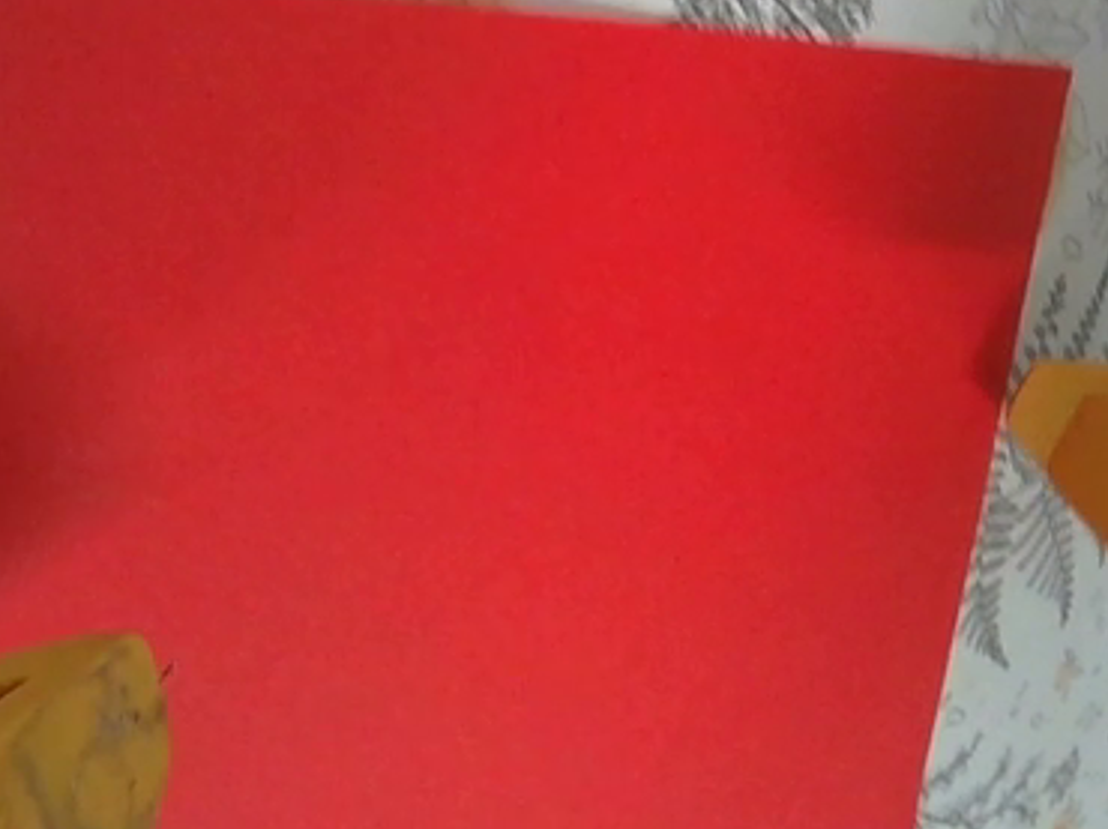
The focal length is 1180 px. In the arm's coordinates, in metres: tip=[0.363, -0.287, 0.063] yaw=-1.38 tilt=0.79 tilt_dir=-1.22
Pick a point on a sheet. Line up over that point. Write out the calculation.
Sheet: at (471, 459)
Where the gripper would land: (321, 464)
Offset right in the picture ≈ 0.020 m
Offset up in the picture ≈ -0.007 m
Picture right, in the arm's axes = (cos(yaw), sin(yaw)) = (cos(-1.38), sin(-1.38)) = (0.190, -0.982)
Picture up, in the arm's axes = (-sin(yaw), cos(yaw)) = (0.982, 0.190)
Move = offset right × picture right + offset up × picture up = 0.020 × (0.190, -0.982) + (-0.007) × (0.982, 0.190) = (-0.003, -0.021) m
New position = tip + move = (0.363, -0.287) + (-0.003, -0.021) = (0.360, -0.308) m
Length of the move = √((-0.003)² + (-0.021)²) = 0.021 m
Lined up before moving (within 0.02 m)? 0.021 ≥ 0.02, so no
